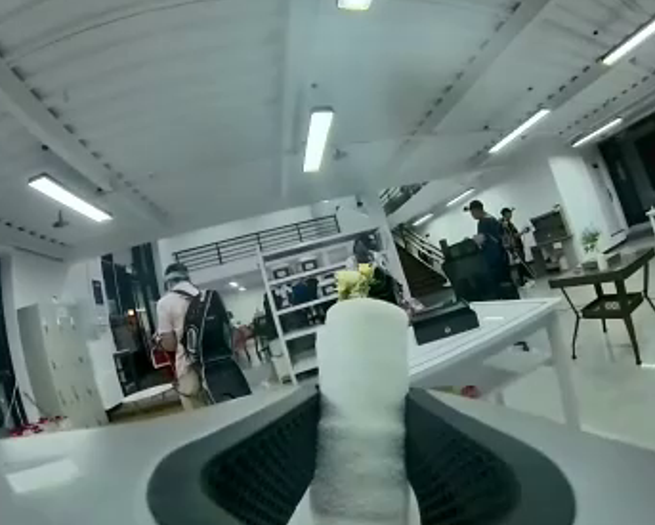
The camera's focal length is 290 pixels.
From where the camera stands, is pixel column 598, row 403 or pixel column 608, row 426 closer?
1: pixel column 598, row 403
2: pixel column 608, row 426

2

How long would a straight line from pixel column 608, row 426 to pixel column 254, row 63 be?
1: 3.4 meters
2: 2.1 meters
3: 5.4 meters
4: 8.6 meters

1

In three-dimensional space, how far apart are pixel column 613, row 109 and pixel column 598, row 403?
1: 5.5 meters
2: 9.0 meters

1

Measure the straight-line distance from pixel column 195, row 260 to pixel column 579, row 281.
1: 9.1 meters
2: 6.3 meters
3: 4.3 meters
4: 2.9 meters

2

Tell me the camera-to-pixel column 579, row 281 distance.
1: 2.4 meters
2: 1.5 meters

2

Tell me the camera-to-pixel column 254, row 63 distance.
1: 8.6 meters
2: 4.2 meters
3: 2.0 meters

3

